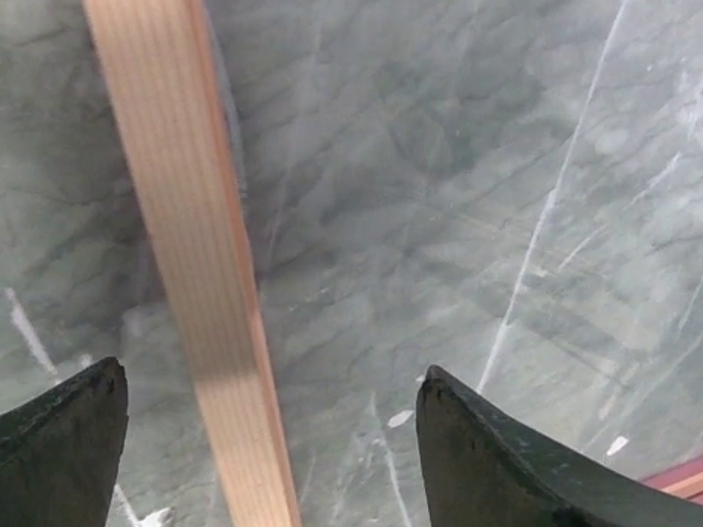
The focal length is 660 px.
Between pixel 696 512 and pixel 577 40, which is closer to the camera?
pixel 696 512

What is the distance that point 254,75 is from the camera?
134 millimetres

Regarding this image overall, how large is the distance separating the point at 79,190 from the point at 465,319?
0.366 ft

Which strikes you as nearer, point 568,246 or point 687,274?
point 568,246

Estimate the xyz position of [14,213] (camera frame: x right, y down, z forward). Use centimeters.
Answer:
(-6.8, -1.0, 12.7)

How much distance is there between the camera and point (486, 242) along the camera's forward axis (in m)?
0.18

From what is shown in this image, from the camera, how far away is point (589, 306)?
8.26 inches

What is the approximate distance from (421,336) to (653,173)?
7.9cm

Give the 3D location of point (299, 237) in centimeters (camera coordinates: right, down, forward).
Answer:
(-1.3, -0.6, 15.7)

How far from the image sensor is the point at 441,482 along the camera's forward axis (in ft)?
0.43

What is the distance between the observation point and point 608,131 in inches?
6.99

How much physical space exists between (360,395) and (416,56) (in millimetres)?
96

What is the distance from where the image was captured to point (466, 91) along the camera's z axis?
6.10 inches

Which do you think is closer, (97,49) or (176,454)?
(97,49)

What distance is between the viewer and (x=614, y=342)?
0.22 m

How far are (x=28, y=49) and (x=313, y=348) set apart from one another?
98 millimetres

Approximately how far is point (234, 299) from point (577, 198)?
0.10 metres

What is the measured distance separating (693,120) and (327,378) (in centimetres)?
12.2

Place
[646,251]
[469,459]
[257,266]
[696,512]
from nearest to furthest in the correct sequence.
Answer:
1. [696,512]
2. [469,459]
3. [257,266]
4. [646,251]

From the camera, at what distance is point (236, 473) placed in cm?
17.4

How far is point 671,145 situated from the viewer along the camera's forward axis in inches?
7.44

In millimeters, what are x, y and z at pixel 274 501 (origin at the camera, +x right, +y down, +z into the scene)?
(-22, 68, 183)

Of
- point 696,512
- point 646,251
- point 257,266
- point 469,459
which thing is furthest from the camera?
point 646,251
